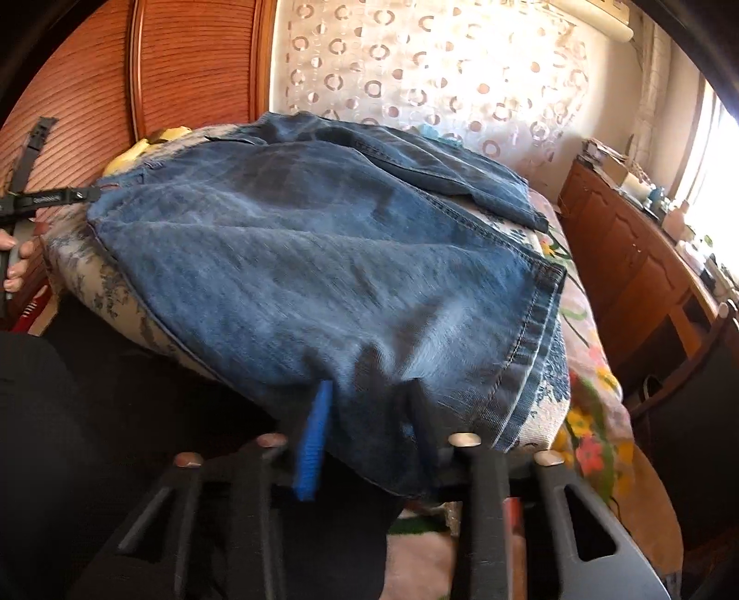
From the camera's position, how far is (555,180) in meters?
1.614

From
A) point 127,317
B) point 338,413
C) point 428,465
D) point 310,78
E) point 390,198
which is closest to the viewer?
point 428,465

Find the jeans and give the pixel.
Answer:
(323, 258)

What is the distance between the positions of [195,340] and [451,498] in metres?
0.108

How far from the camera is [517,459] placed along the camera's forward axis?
0.066m

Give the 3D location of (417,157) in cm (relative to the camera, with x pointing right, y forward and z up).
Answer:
(5.7, 29.7, 18.6)

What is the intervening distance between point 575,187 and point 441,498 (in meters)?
2.164

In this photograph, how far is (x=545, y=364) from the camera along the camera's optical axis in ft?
0.491

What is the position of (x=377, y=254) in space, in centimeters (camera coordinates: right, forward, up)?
(0.4, 15.7, 3.4)

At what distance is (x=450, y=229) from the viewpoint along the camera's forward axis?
0.201 m

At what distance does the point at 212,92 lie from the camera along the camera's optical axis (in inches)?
30.38

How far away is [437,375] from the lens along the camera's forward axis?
0.418 feet

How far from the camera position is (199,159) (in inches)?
10.83

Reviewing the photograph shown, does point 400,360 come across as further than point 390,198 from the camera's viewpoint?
No

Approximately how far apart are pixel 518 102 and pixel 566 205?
0.790 m

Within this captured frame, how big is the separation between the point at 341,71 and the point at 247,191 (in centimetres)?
208.2

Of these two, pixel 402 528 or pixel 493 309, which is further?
pixel 402 528

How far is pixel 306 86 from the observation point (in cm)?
161.6

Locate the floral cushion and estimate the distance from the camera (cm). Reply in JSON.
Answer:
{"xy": [549, 387], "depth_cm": 14.2}
